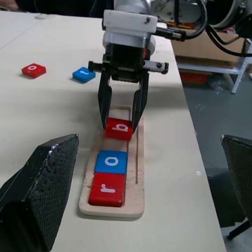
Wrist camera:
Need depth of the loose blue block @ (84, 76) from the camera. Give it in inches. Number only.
14.4
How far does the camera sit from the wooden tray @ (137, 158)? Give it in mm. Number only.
235
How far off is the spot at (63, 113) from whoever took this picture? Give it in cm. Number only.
29.3
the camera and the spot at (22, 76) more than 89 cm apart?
no
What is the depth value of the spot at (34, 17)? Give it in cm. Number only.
65.7
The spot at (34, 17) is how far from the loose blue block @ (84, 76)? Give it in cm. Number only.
44.5
